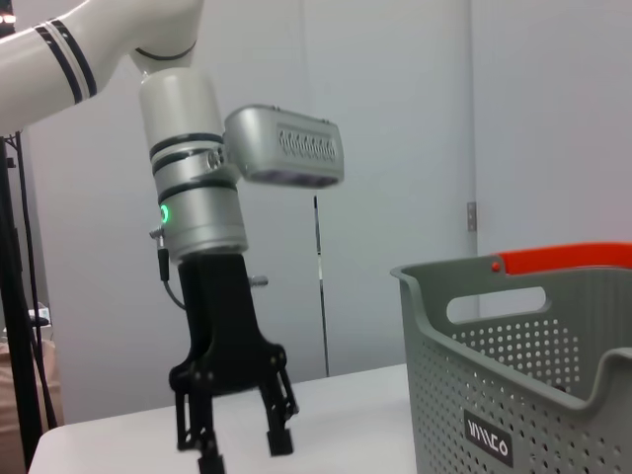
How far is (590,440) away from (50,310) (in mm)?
814

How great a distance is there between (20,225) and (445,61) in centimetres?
85.8

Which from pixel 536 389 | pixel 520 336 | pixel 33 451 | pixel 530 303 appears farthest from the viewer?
pixel 33 451

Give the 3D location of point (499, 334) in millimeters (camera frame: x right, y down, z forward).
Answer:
(178, 96, 603)

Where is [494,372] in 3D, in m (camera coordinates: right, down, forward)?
(0.109, 0.085, 0.381)

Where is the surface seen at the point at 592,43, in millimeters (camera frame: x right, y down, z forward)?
(306, -220, 683)

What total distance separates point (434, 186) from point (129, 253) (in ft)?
1.586

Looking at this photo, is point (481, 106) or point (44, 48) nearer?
point (44, 48)

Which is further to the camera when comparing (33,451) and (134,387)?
(33,451)

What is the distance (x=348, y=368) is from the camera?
97.1 cm

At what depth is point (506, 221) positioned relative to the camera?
2.800 ft

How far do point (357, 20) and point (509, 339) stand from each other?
1.788 feet

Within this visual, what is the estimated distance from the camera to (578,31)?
703 millimetres

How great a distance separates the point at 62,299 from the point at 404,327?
60.5 centimetres

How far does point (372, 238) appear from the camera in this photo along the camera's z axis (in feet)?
3.116

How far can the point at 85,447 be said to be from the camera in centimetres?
70.5

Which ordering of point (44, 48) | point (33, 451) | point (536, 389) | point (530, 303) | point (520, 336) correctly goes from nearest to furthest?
point (536, 389), point (44, 48), point (520, 336), point (530, 303), point (33, 451)

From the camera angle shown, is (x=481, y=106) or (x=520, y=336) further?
(x=481, y=106)

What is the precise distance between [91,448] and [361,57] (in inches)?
25.67

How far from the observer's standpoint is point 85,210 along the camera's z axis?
2.959 ft

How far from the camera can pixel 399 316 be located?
0.968 m

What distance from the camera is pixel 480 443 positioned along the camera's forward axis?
420mm

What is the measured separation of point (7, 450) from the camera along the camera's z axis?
4.290 feet
